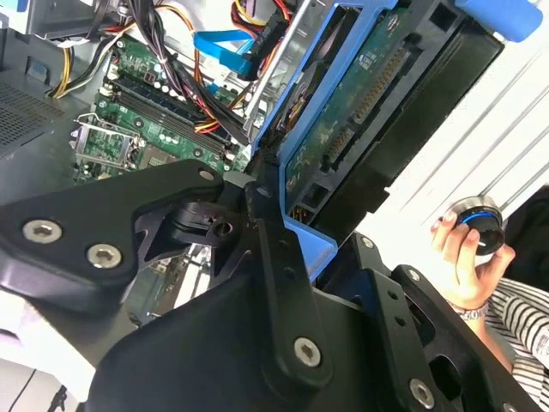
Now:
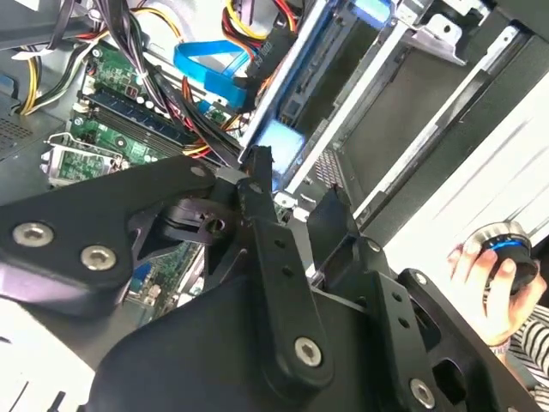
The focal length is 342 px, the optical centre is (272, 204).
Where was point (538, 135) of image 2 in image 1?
[504, 117]
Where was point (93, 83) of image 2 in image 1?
[117, 70]
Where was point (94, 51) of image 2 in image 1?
[118, 42]
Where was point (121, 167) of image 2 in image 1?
[138, 146]
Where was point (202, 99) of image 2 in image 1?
[211, 84]
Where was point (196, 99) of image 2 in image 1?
[206, 84]
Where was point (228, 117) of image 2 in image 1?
[233, 99]
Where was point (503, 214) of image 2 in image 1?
[478, 188]
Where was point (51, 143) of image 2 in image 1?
[80, 122]
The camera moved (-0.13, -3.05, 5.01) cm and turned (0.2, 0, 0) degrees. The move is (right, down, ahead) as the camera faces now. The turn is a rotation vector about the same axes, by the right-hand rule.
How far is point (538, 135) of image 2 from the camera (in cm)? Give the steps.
Same point in image 1: (504, 117)
Lens distortion: small
With the camera's turn undone = (504, 117) rotated by (-0.2, 0, 0) degrees = (504, 118)
Shift in x = 504 − 538 = -34 px
Pixels from centre = 504 − 272 = 232 px
Depth = (focal length × move right − pixels from centre × move ahead) ÷ shift = (342 × (-0.13) − 232 × 5.01) ÷ (-34) = (-44.46 − 1162.32) ÷ (-34) = -1206.78 ÷ (-34) = 35.5 cm
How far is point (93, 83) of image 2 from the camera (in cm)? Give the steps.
Same point in image 1: (117, 70)
Lens distortion: small
With the camera's turn undone = (117, 70) rotated by (-0.2, 0, 0) degrees = (117, 71)
Shift in x = 117 − 93 = 24 px
Pixels from centre = 117 − 272 = -155 px
Depth = (focal length × move right − pixels from centre × move ahead) ÷ shift = (342 × (-0.13) − (-155) × 5.01) ÷ 24 = (-44.46 − (-776.55)) ÷ 24 = 732.09 ÷ 24 = 30.5 cm
